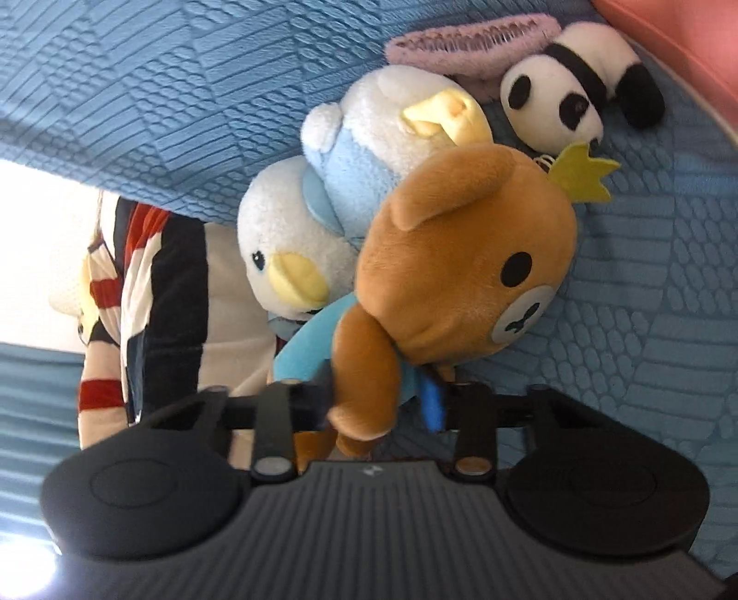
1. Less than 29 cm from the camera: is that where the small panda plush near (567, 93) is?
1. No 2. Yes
2.
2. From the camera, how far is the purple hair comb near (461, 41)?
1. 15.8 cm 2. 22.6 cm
1.
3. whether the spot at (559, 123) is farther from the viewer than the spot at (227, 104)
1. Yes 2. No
2.
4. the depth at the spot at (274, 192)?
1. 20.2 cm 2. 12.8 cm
1.
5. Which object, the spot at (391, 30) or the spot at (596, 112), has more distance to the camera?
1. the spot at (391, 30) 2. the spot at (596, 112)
1.
